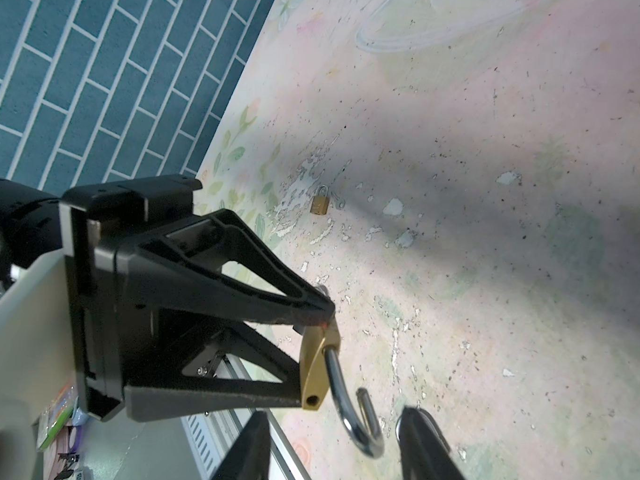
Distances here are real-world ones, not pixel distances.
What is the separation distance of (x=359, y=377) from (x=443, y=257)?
0.416 ft

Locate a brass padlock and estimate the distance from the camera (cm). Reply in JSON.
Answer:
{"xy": [316, 369], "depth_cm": 12.6}

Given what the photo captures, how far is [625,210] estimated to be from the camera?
0.637 ft

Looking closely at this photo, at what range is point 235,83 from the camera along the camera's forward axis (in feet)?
2.337

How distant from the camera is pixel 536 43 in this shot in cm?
26.0

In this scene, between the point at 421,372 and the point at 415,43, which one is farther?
the point at 415,43

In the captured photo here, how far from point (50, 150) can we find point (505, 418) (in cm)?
74.5

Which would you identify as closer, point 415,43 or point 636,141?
point 636,141

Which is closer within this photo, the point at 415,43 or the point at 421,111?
the point at 421,111

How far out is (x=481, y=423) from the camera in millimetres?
217

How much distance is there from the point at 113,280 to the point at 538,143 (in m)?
0.284

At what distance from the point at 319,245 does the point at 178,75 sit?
1.643ft

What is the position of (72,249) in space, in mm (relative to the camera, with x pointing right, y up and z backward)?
(-92, -3, -122)

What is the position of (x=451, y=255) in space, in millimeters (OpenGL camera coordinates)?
(110, -13, -262)

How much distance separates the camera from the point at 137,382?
0.134m

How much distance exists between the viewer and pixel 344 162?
14.89 inches

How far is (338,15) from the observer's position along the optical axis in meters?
0.469

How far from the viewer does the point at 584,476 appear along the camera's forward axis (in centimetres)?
17.6
